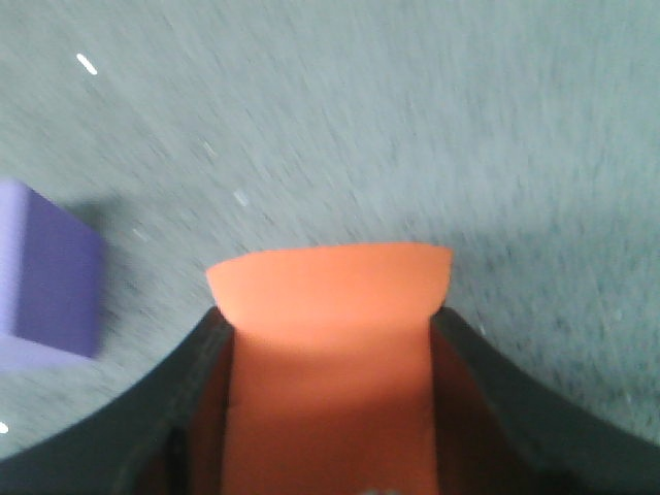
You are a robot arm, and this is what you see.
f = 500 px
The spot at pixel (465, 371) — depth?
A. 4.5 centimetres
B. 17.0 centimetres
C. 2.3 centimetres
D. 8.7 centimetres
D
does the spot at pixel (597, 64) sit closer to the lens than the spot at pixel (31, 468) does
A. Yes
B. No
B
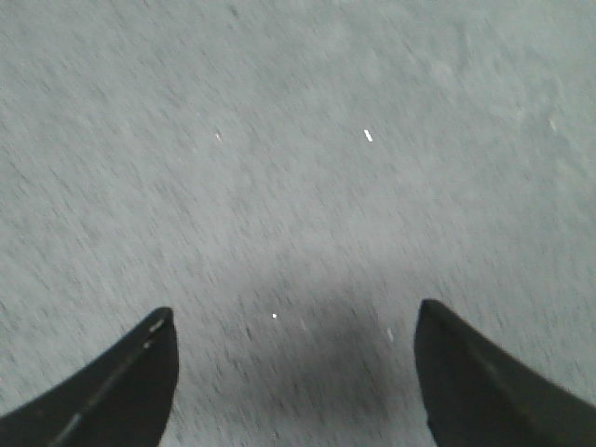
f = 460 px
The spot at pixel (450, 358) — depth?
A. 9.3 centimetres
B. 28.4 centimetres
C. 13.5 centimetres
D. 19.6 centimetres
A
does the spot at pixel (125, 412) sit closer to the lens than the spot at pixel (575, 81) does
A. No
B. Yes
B
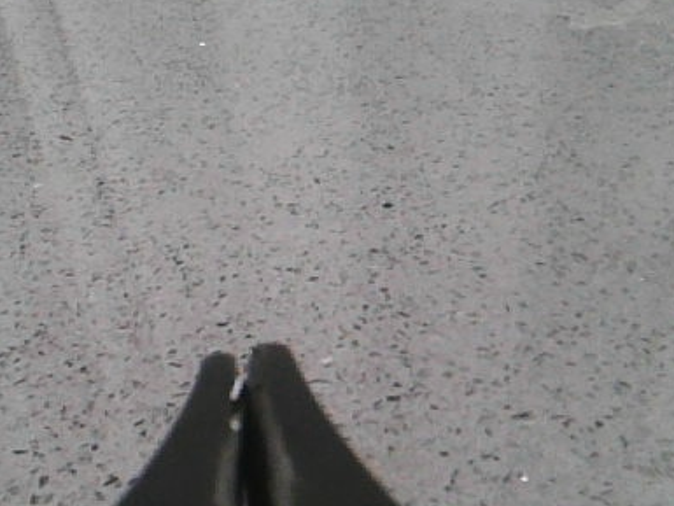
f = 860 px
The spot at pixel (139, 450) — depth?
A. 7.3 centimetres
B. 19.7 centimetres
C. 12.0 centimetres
B
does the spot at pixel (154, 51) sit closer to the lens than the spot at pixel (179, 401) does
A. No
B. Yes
A
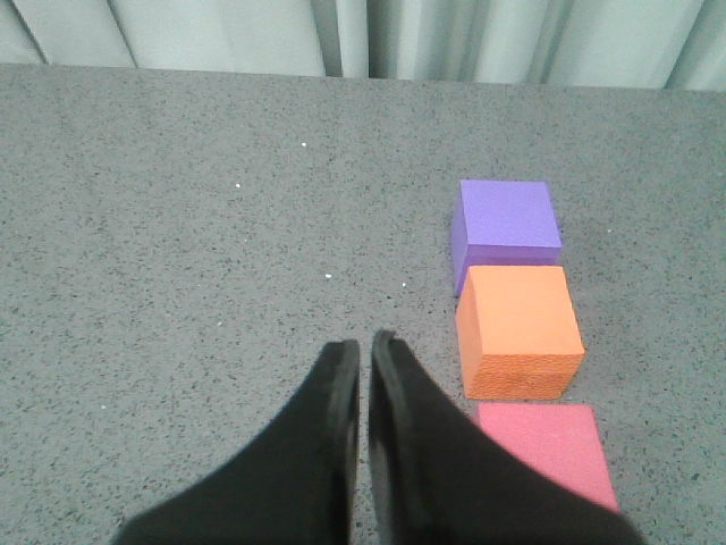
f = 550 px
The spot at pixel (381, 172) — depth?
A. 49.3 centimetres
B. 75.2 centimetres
A
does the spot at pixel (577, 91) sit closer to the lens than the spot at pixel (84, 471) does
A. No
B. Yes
A
